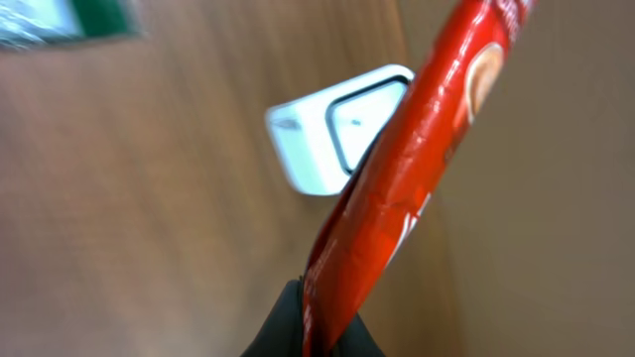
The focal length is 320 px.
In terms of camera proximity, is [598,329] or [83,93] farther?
[598,329]

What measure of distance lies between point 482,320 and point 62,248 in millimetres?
512

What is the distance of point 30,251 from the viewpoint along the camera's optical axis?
22.3 centimetres

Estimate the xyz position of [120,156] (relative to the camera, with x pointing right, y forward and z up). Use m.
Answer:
(-0.149, 0.246, 0.017)

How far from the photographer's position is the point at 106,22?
230 millimetres

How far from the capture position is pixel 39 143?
0.719ft

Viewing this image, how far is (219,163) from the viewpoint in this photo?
0.287 meters

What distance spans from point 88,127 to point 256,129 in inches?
5.15

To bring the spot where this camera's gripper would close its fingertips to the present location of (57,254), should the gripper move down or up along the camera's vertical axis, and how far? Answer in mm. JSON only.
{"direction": "down", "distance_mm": 21}

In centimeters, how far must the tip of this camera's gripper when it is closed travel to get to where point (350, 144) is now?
19.5

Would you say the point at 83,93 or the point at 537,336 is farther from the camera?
the point at 537,336

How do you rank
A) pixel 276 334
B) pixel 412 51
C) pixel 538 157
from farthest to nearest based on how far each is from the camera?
pixel 412 51 > pixel 538 157 > pixel 276 334

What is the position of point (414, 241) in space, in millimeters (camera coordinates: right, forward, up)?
(137, 441, -87)

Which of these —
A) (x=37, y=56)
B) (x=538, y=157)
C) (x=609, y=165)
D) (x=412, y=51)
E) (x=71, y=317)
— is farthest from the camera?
(x=412, y=51)

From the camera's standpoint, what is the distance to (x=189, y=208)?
277mm

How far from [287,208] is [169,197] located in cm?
11.3

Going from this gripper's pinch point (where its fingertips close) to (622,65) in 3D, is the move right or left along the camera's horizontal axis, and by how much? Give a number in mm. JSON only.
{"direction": "right", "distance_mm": 234}

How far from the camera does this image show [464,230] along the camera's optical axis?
16.89 inches

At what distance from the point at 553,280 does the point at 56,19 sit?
1.662 ft

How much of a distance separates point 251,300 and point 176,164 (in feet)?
0.501

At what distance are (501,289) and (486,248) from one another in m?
0.058

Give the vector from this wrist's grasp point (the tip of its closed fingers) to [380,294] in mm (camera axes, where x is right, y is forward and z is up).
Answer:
(86, 322, -116)

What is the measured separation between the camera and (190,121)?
27.0 cm

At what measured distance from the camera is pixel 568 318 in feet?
1.161

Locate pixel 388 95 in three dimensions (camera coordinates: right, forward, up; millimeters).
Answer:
(63, 275, 70)

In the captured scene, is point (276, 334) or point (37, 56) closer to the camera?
point (276, 334)

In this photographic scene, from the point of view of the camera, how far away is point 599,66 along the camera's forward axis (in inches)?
9.95
